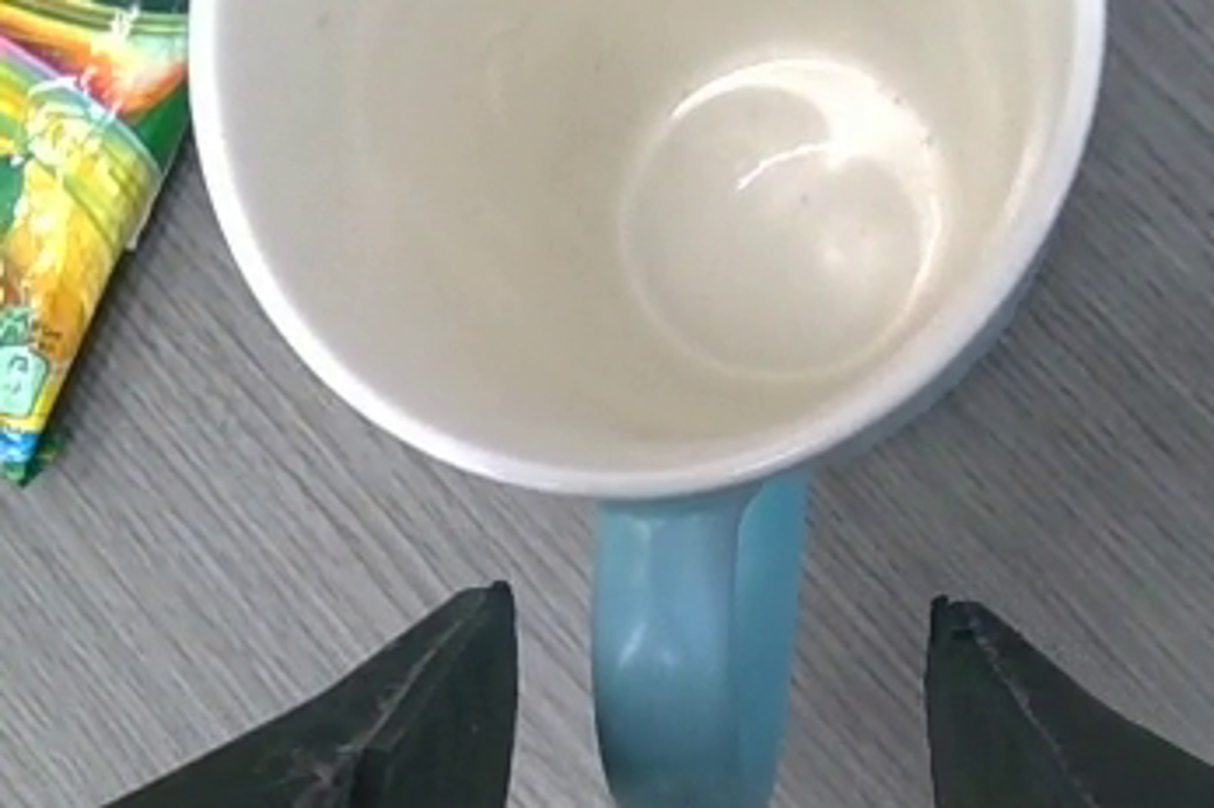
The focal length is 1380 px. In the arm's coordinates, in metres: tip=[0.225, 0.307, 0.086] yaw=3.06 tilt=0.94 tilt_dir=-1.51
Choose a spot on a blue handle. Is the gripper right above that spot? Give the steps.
Blue handle: at (701, 575)
Spot straight below the gripper: (714, 632)
Gap right in the picture ≈ 0.004 m
Gap up in the picture ≈ 0.006 m
Picture right, in the arm's axes = (cos(yaw), sin(yaw)) = (cos(3.06), sin(3.06)) = (-0.997, 0.082)
Picture up, in the arm's axes = (-sin(yaw), cos(yaw)) = (-0.082, -0.997)
Move = gap right × picture right + gap up × picture up = 0.004 × (-0.997, 0.082) + 0.006 × (-0.082, -0.997) = (-0.004, -0.006) m
Goal = tip + move = (0.225, 0.307) + (-0.004, -0.006) = (0.221, 0.301) m
Length of the move = √((-0.004)² + (-0.006)²) = 0.007 m
Lined up (within 0.02 m)? 0.007 < 0.02, so yes
